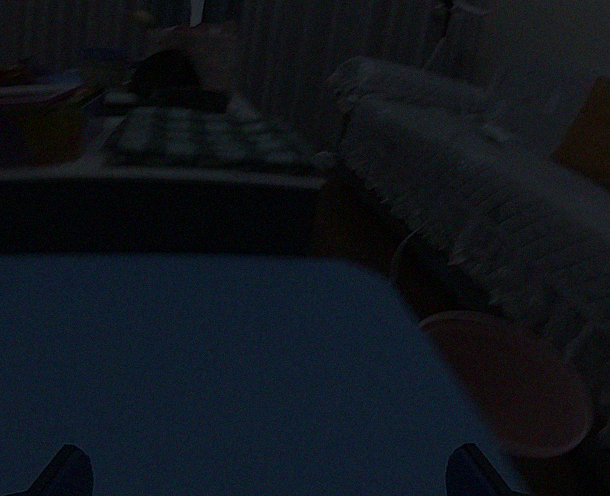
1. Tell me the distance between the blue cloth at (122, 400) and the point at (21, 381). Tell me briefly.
Best guess: 8.9 centimeters.
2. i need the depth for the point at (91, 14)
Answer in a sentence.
It's 184.3 centimeters away.
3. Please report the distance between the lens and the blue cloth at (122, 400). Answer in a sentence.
The camera is 30.7 centimeters from the blue cloth at (122, 400).
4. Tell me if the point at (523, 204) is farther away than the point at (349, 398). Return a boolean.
True
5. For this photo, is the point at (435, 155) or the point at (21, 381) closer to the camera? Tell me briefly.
Going with the point at (21, 381).
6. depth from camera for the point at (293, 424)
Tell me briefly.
31.8 centimeters.
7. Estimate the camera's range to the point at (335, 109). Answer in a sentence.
It's 241.0 centimeters away.
